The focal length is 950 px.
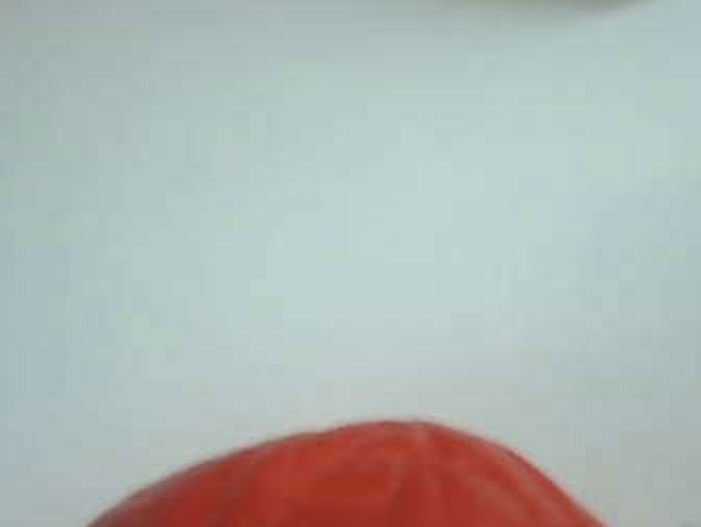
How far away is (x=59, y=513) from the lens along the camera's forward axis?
5.75 inches

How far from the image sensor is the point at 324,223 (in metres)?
0.178

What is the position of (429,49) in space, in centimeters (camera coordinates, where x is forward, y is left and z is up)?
(20.3, -1.7, 4.6)

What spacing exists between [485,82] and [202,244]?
0.071m

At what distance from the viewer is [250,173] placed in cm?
18.1

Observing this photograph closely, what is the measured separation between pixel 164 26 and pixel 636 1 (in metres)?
0.108

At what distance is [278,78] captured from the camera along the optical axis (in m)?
0.193

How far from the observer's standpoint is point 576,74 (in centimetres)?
20.6

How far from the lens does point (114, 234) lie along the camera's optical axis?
17.1cm

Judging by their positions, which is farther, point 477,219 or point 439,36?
point 439,36

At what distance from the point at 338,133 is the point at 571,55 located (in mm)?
58

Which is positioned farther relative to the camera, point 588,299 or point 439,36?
point 439,36

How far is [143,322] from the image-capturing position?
0.163 m

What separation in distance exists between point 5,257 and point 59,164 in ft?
0.067

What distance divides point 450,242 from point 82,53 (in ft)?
0.264

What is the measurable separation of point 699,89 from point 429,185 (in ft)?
0.232

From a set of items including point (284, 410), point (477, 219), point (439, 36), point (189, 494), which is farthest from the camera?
point (439, 36)

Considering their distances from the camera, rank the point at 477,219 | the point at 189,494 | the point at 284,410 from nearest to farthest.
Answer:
the point at 189,494, the point at 284,410, the point at 477,219

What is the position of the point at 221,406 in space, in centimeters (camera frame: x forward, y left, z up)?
(15.8, 2.1, -2.3)

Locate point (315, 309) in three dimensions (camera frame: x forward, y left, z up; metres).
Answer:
(0.169, 0.006, -0.008)

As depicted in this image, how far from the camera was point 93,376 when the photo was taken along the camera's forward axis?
157 mm

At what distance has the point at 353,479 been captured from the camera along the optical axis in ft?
0.291
